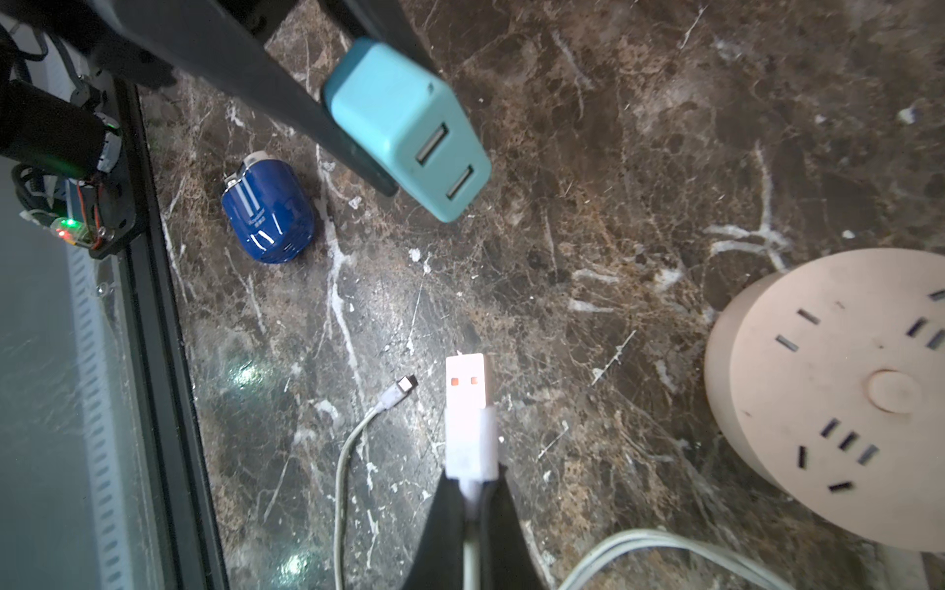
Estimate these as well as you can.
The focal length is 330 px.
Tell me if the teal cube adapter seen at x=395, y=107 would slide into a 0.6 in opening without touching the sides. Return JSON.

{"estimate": false}

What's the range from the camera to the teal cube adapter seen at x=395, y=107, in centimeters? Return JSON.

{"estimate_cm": 8.6}

